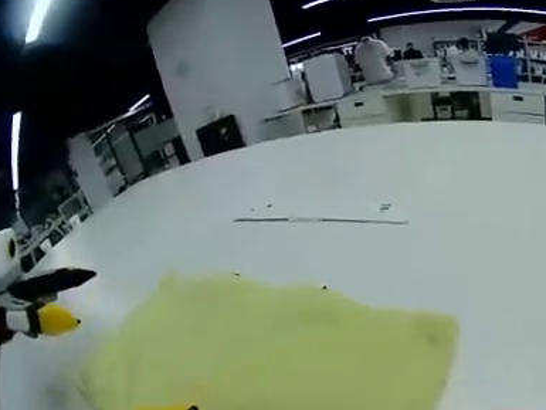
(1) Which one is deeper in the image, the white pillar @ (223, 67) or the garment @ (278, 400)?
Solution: The white pillar
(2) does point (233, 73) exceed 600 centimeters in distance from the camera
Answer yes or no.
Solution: No
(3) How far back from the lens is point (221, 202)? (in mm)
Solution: About 651 millimeters
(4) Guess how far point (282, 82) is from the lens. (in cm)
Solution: About 248.5 centimeters
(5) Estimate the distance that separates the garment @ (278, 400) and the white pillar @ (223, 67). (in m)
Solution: About 2.948 meters
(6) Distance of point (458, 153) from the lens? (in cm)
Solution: About 49.1 centimeters
